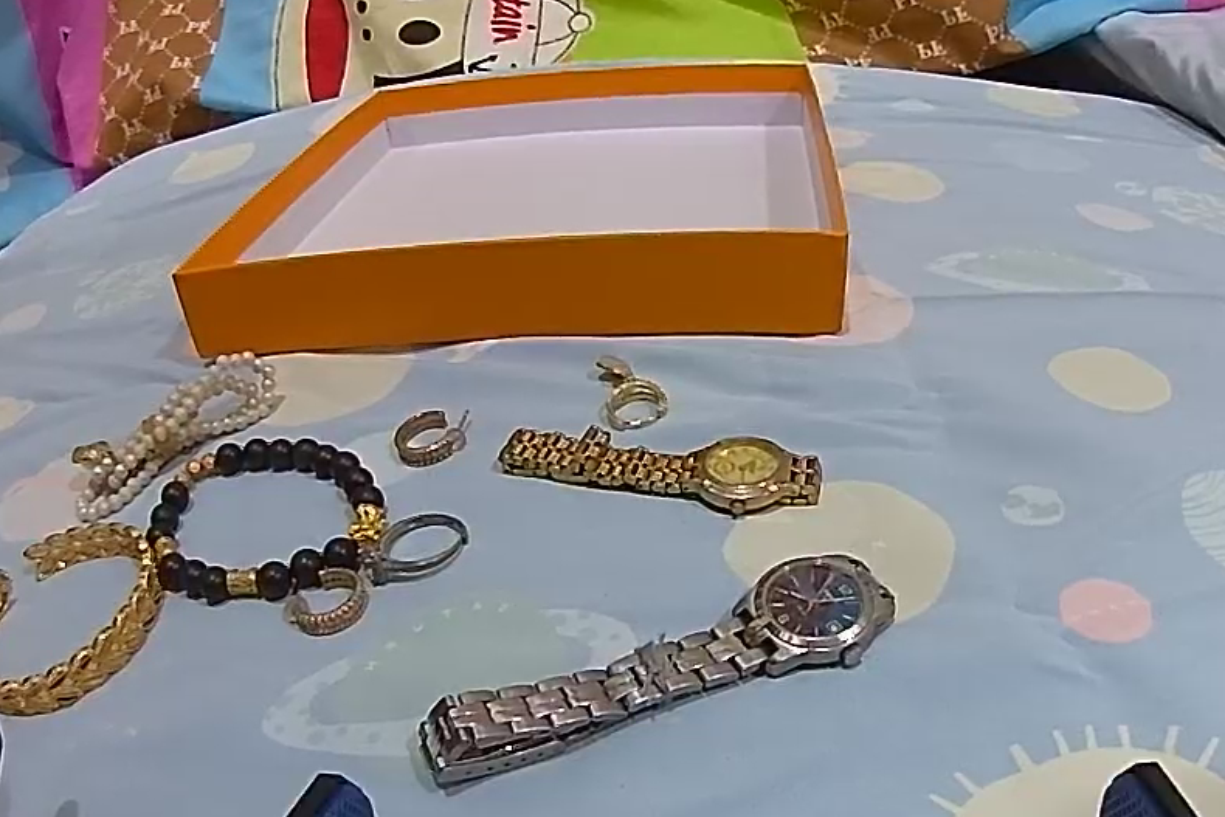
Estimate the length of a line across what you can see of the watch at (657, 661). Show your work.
Actual size: about 9.3 cm
Edge pixels: (419, 735), (889, 591)
Size in pixels = sqrt((889 - 419)^2 + (735 - 591)^2) = 492 px
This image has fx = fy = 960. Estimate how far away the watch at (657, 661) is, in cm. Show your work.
Depth = focal length * actual size / size in pixels = 960 * 9.3 / 492 = 18.1 cm
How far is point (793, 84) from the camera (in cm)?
41.3
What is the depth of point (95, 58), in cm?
54.3
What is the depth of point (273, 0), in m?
0.534
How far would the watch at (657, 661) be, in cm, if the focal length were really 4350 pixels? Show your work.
Depth = focal length * actual size / size in pixels = 4350 * 9.3 / 492 = 82.2 cm
